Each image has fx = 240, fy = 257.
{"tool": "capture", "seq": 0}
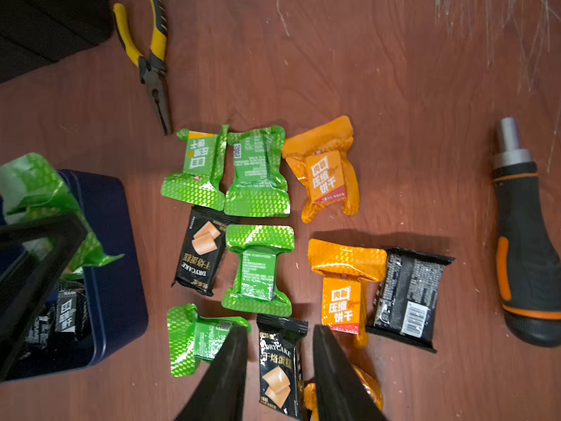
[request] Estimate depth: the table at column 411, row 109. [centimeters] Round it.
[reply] It's 21 centimetres away.
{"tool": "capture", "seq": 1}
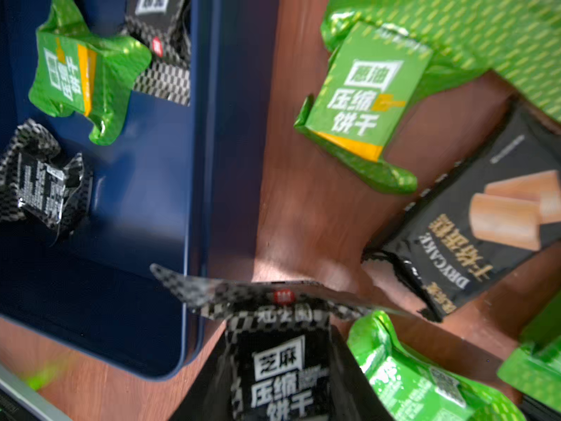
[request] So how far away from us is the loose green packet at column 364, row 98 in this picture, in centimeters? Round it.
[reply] The camera is 9 centimetres from the loose green packet at column 364, row 98.
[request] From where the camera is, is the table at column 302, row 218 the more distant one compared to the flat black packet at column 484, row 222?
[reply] yes
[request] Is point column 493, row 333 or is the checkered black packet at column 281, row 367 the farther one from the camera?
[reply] Point column 493, row 333 is more distant.
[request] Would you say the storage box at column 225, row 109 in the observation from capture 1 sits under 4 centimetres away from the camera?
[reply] no
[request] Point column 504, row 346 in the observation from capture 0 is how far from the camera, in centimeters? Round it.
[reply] I'd estimate 19 centimetres.
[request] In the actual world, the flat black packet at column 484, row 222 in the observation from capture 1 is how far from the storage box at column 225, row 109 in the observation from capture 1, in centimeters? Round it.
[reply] I'd say 10 centimetres.
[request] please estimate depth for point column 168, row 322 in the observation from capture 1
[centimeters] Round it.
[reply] I'd estimate 12 centimetres.
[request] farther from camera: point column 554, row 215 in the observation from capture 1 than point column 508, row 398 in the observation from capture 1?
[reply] no
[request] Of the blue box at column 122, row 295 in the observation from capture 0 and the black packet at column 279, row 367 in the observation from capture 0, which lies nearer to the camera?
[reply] Looks like the black packet.
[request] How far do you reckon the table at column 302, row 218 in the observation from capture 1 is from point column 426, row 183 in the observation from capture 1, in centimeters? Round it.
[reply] I get 6 centimetres.
